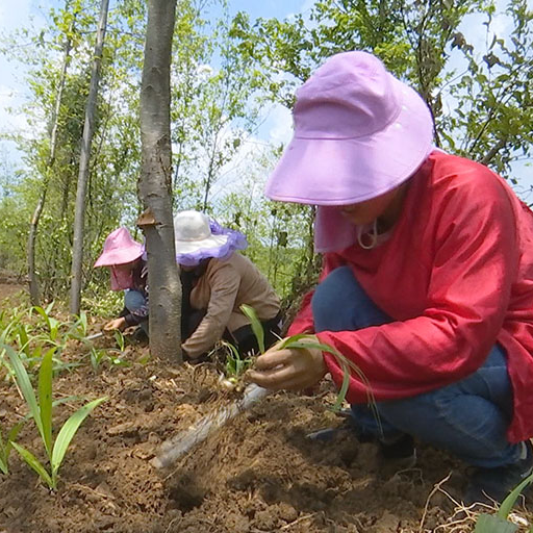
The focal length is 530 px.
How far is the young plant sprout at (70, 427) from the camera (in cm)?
119.2
